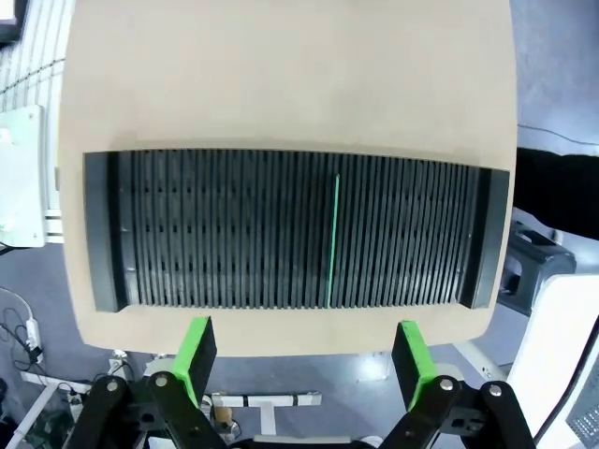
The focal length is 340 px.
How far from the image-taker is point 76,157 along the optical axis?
328mm

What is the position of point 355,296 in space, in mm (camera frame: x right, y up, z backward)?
(65, -74, -383)

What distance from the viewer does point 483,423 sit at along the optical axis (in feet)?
0.27

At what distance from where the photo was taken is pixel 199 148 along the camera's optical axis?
347 millimetres

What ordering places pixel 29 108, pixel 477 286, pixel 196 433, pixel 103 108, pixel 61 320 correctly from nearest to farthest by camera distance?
1. pixel 196 433
2. pixel 103 108
3. pixel 477 286
4. pixel 29 108
5. pixel 61 320

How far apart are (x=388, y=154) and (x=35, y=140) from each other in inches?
21.87

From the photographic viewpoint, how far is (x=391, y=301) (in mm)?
389

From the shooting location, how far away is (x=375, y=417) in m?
1.60

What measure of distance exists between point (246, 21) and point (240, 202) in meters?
0.21

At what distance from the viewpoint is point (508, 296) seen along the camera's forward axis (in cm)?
113.8

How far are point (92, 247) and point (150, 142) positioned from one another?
132mm

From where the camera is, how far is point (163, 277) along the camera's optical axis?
1.153ft

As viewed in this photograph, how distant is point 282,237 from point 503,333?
68.27 inches

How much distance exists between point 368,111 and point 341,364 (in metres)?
1.36

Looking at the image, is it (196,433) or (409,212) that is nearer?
(196,433)

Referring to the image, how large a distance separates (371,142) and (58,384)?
1.88 metres

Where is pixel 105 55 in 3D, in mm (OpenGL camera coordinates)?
(-229, 209, -306)

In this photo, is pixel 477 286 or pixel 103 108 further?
pixel 477 286

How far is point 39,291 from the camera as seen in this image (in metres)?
1.23

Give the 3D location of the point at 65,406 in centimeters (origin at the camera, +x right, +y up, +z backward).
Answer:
(-129.9, -96.1, -134.7)

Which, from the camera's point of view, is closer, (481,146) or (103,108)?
(103,108)

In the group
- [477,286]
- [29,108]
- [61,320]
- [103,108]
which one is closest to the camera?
[103,108]

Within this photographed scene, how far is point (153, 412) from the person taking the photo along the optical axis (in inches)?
3.47
